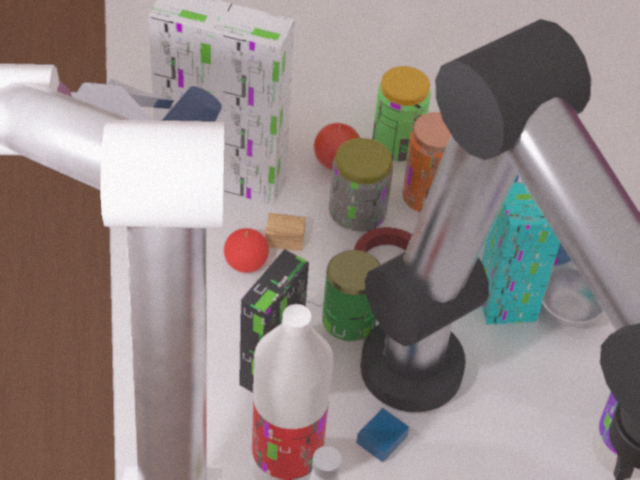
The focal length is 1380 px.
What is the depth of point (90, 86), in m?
1.631
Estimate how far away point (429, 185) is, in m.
1.945
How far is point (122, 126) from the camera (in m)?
1.244
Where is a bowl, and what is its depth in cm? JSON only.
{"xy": [570, 299], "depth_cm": 190.7}
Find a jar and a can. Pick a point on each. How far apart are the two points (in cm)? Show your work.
Jar: at (360, 184), depth ≈ 189.3 cm
Can: at (348, 296), depth ≈ 176.7 cm
Difference in the image plane ≈ 15.0 cm
Depth difference = 189.3 - 176.7 = 12.6 cm
Straight-line distance = √(difference in the image plane² + depth difference²) = √(15.0² + 12.6²) = 19.6 cm
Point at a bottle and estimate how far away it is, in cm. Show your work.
Position in the image: (290, 398)
Edges: (254, 391), (329, 394)
Size in pixels = √((329 - 254)² + (394 - 391)²) = 75 px
True size ≈ 8.4 cm
Depth = focal length × true size / size in pixels = 1380 × 8.4 / 75 = 154.6 cm
